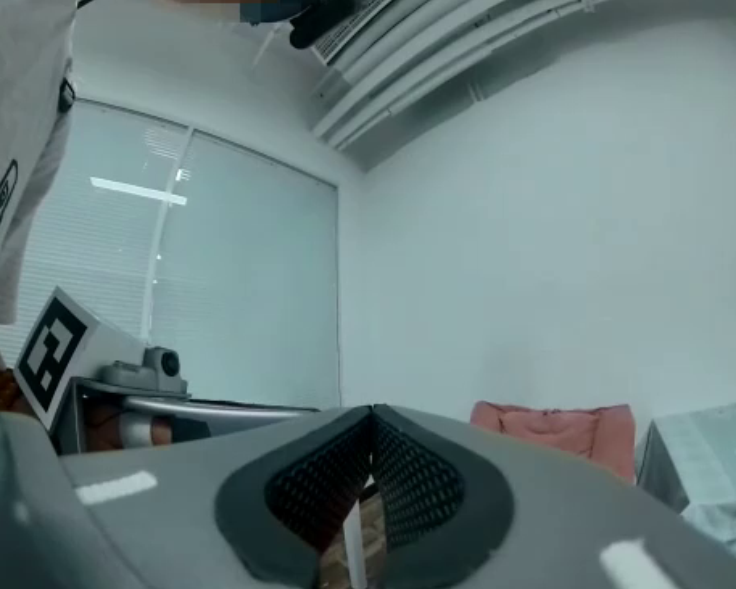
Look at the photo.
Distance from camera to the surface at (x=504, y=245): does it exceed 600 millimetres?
yes
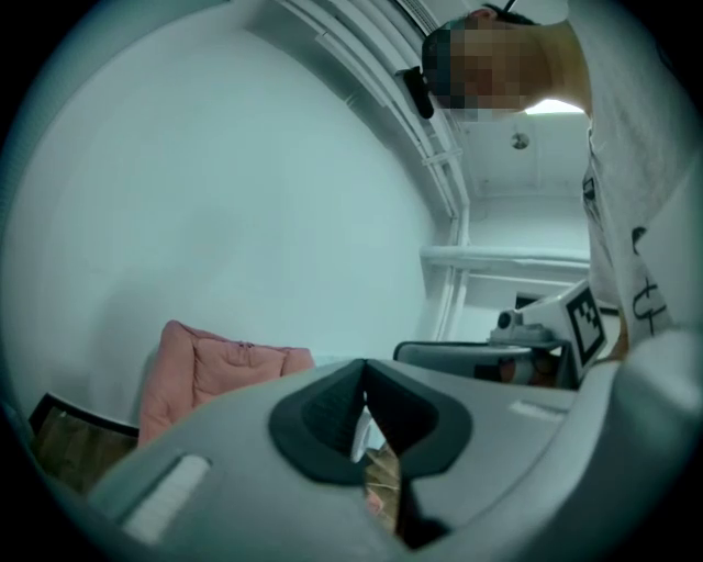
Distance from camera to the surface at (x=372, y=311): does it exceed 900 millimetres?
yes
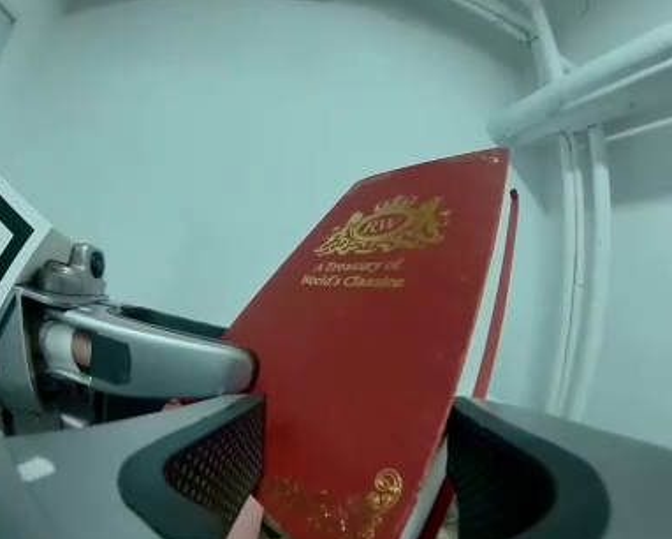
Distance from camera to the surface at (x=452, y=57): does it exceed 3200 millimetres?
no
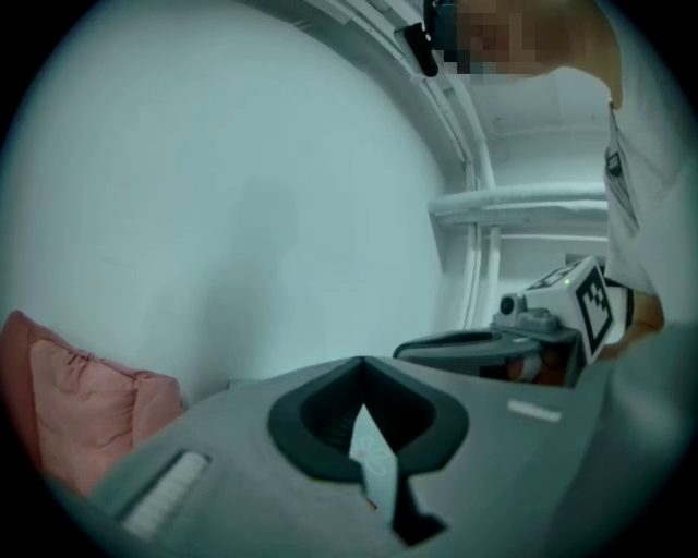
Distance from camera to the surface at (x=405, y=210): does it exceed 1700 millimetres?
no
